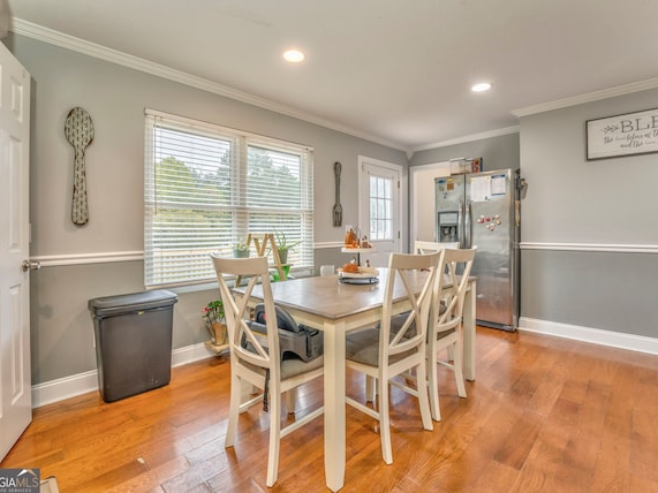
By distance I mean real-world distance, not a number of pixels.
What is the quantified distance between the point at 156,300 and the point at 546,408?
9.11ft

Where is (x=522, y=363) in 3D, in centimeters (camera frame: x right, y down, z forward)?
(169, 102, 285)

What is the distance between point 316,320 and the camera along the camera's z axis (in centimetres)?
157

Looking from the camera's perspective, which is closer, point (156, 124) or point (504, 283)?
point (156, 124)

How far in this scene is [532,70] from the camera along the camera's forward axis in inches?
108

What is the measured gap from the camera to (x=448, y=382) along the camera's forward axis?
2535mm

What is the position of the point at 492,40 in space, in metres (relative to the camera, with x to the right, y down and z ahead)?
(1.15, -1.45, 2.30)

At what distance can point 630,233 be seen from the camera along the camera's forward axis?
315 centimetres

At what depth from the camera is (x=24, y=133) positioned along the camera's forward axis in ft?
6.48

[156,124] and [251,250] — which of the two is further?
[251,250]

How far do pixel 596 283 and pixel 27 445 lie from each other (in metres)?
4.71

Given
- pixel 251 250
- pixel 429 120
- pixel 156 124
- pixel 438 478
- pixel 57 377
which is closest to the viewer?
pixel 438 478

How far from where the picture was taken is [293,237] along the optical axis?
12.5 ft

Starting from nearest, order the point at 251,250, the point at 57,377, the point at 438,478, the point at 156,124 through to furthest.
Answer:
1. the point at 438,478
2. the point at 57,377
3. the point at 156,124
4. the point at 251,250

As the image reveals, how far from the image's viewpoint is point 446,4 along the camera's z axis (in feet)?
6.33

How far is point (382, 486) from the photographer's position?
1490 millimetres

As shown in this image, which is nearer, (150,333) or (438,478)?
(438,478)

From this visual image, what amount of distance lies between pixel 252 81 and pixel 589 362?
3.88 metres

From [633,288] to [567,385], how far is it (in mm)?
1510

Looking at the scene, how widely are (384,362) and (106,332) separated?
1.86m

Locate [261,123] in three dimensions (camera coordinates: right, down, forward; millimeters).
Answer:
(-699, -1265, 3418)

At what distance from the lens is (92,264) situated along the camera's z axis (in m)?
2.45

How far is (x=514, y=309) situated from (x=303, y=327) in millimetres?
3055
